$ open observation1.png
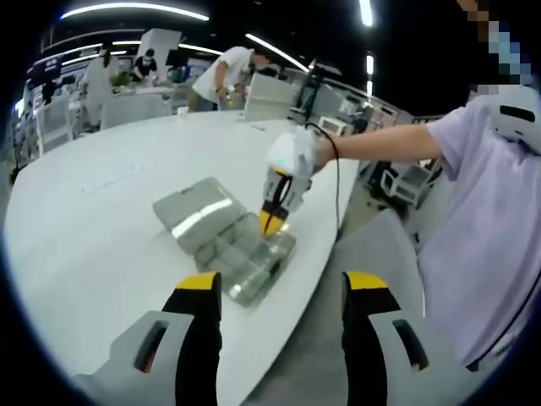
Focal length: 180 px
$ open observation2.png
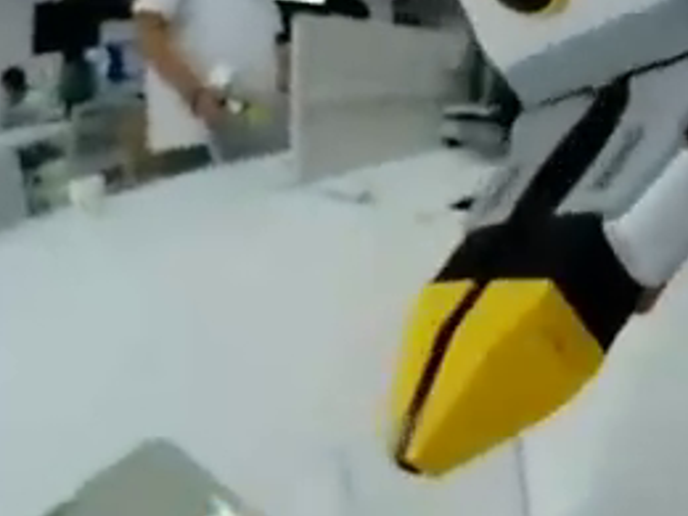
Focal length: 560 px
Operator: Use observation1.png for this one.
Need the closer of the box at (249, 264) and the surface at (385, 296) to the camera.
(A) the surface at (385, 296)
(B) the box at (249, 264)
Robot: A
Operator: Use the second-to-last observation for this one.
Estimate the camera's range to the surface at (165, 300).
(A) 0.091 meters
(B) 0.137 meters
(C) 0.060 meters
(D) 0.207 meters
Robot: D
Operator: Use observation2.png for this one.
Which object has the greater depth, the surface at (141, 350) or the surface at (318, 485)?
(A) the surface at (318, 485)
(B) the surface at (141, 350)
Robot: B
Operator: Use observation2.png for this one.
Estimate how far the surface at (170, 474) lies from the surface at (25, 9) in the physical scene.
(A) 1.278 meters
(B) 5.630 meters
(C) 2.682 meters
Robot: B
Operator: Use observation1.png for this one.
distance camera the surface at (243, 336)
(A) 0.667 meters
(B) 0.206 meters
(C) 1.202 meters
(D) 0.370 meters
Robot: B
